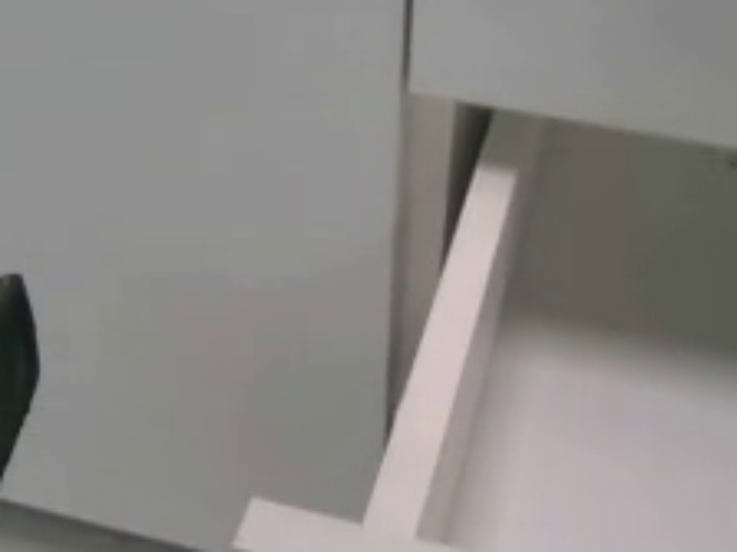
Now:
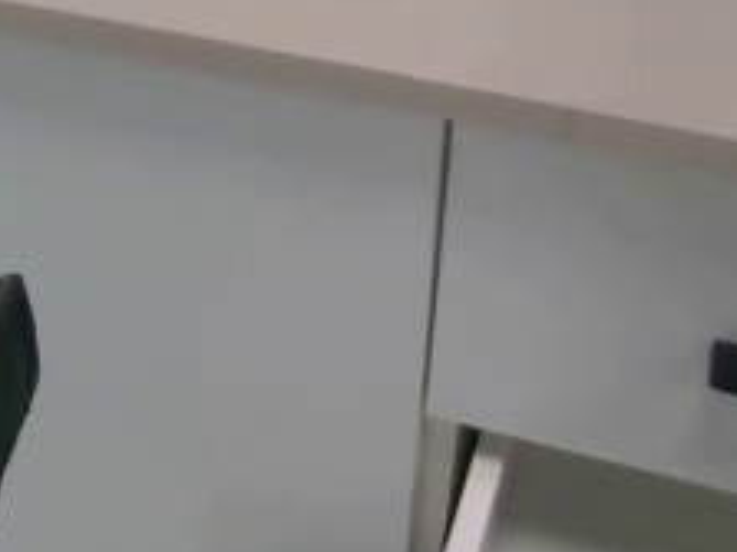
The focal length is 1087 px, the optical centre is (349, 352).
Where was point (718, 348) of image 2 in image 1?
out of view
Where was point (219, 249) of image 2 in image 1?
out of view
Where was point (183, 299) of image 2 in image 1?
out of view
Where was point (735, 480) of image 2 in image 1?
out of view
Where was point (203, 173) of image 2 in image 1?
out of view
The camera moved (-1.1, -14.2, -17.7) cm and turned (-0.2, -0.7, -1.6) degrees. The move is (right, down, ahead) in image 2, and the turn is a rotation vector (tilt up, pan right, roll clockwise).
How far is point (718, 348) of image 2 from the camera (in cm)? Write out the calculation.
Match in image 1: out of view, so can't triangulate
Estimated depth ~ 49.7 cm
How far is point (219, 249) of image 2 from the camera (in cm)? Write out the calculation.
Match in image 1: out of view, so can't triangulate
Estimated depth ~ 54.9 cm
